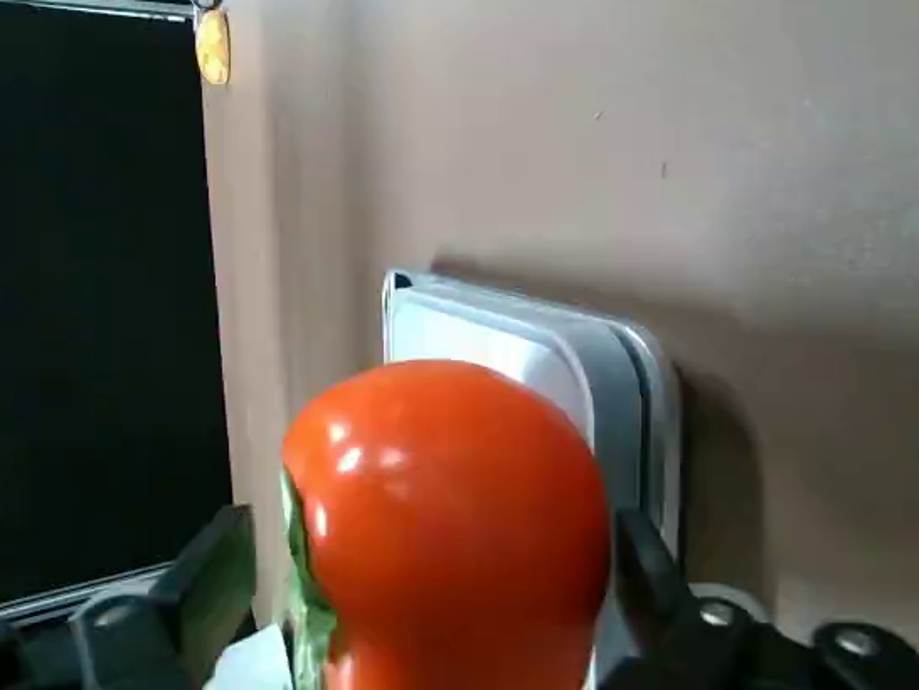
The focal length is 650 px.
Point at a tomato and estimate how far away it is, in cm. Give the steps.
Location: (450, 488)
Opposite edges: (305, 525), (608, 525)
Apparent size = 608 - 305 = 303 px
True size ≈ 5.6 cm
Distance from the camera = focal length × true size / apparent size = 650 × 5.6 / 303 = 12.0 cm
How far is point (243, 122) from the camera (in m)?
0.786
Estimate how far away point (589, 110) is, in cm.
19.9
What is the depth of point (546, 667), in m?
0.115
